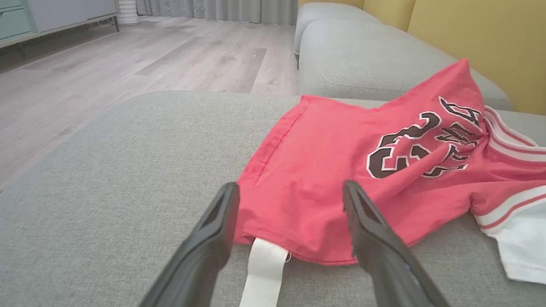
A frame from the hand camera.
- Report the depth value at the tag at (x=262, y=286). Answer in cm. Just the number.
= 18.8
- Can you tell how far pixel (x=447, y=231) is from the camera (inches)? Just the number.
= 8.8
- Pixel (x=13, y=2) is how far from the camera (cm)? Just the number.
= 166.0
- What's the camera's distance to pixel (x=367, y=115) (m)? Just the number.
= 0.386
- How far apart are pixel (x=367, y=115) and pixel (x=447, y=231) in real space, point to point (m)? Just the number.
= 0.206
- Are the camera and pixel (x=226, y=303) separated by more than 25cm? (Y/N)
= N.
